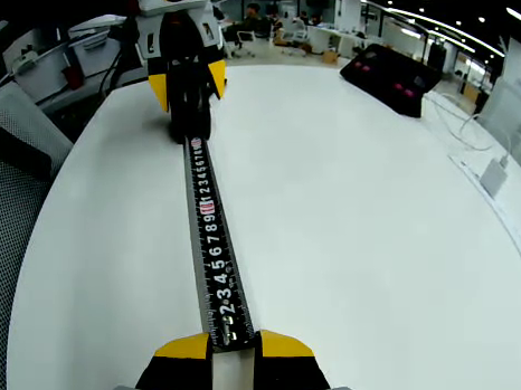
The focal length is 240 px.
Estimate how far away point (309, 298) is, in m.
0.136
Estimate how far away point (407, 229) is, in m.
0.165
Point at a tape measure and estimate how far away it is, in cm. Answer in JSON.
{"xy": [229, 325], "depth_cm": 11.8}
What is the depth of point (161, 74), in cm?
24.2
